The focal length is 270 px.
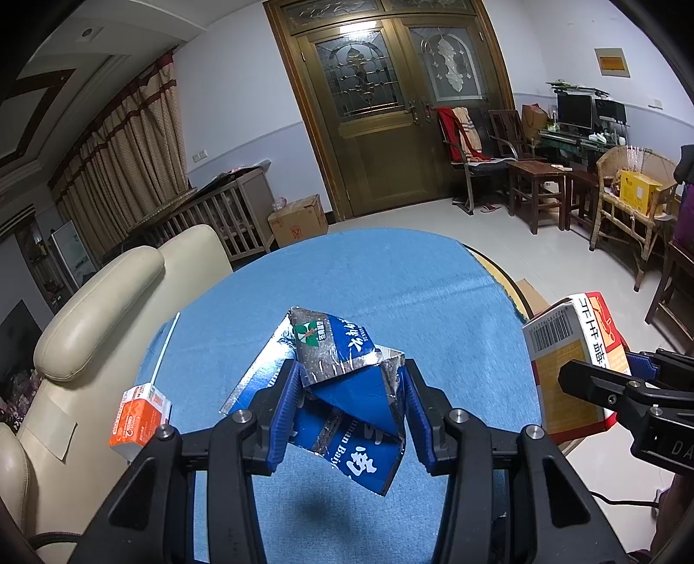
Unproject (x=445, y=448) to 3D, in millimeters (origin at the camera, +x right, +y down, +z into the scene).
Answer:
(30, 46, 67)

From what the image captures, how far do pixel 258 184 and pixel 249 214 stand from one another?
39.5cm

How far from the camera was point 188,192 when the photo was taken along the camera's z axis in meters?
2.036

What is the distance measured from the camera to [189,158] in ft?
7.610

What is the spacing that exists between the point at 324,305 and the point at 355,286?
7.8 cm

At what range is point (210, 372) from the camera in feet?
1.533

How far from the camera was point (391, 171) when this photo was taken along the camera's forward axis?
2581 millimetres

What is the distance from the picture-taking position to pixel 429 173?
2.562 metres

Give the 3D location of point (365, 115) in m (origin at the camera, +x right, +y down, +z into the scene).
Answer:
(0.196, -1.823, 2.228)

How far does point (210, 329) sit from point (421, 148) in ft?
8.802

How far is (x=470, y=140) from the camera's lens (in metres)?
2.096

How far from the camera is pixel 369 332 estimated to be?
445mm

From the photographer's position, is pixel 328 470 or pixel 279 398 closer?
pixel 279 398

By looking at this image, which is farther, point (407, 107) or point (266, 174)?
point (266, 174)

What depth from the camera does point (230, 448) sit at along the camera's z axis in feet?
0.197

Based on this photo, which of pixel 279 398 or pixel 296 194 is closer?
pixel 279 398

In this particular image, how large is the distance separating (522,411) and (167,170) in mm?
3467

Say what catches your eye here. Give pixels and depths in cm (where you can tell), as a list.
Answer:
- cream armchair (109, 300)
- thin white stick (166, 343): 59.4 cm
- blue tablecloth (391, 286): 53.3 cm
